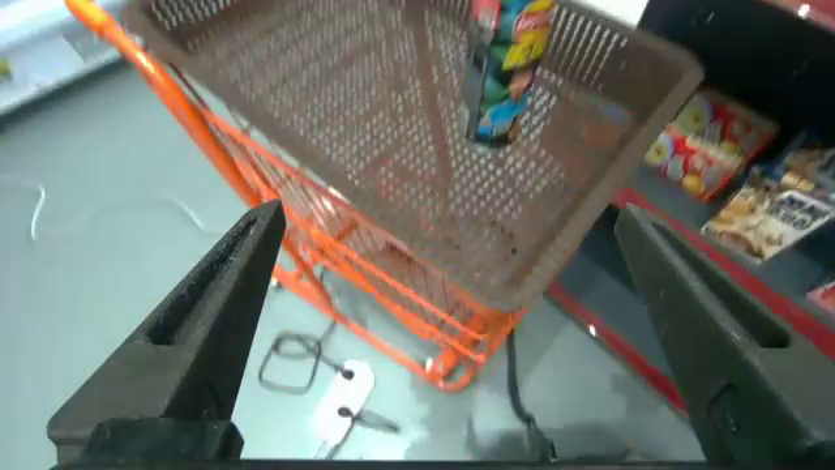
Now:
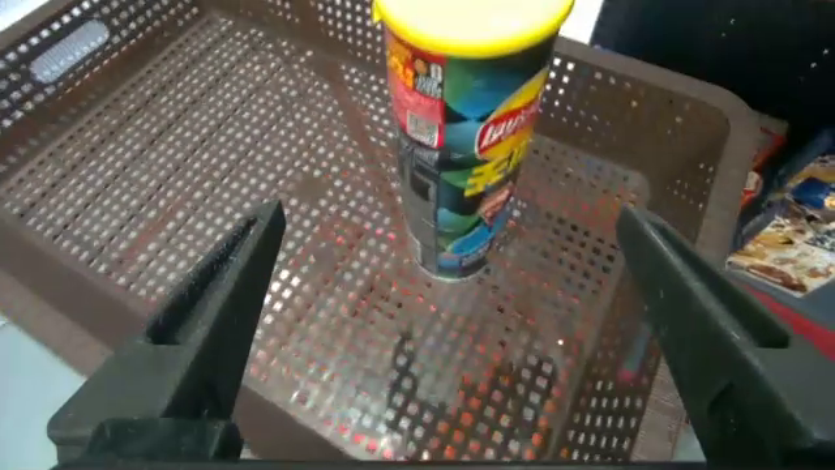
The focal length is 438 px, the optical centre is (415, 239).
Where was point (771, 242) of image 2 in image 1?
[739, 210]
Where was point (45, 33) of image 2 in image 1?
out of view
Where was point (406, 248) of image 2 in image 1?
[453, 133]
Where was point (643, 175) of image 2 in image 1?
[628, 111]
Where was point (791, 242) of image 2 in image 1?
[753, 210]
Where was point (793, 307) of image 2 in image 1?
[756, 274]
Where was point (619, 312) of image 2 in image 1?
[587, 185]
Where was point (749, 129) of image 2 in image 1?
[697, 79]
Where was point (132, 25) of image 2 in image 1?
out of view
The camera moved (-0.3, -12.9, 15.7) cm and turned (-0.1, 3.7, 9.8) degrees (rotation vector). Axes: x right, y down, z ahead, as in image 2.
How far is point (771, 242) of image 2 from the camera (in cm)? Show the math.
Same point in image 1: (739, 210)
Lens distortion: small
Corrected for the turn = (739, 210) rotated by (0.1, -3.7, -9.8) degrees = (688, 160)
Shift in x = 688 - 771 = -83 px
Pixels from centre = 688 - 415 = 273 px
Depth = (focal length * move right - pixels from centre * move ahead) / shift = (438 * (-0.3) - 273 * 15.7) / (-83) = (-131.4 - 4286.1) / (-83) = -4417.5 / (-83) = 53.2 cm
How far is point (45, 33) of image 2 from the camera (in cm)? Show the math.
Same point in image 1: out of view, so can't triangulate
Estimated depth: about 35.9 cm
